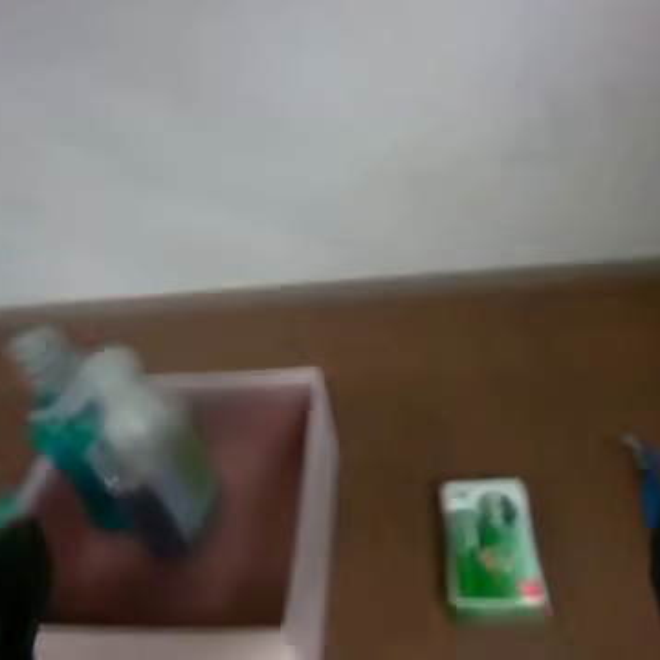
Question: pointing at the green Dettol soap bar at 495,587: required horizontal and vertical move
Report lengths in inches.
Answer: 3.9 to the right, then 8.9 down

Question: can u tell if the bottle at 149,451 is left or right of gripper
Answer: left

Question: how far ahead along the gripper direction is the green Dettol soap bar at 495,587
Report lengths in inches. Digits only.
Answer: 7.6

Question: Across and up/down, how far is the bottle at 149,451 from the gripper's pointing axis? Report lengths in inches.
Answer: 4.7 to the left, then 6.2 down

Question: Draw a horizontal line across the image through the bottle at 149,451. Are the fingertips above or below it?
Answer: below

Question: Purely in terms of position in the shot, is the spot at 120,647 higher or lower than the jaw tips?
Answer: lower

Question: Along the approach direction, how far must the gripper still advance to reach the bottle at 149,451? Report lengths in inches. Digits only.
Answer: 9.4

